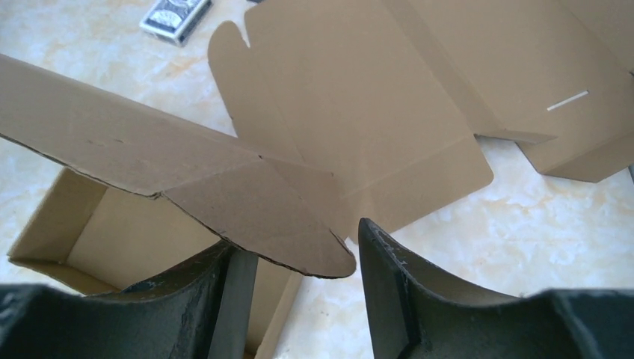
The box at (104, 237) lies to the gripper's left.
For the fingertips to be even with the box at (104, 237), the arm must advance 10.6 centimetres.
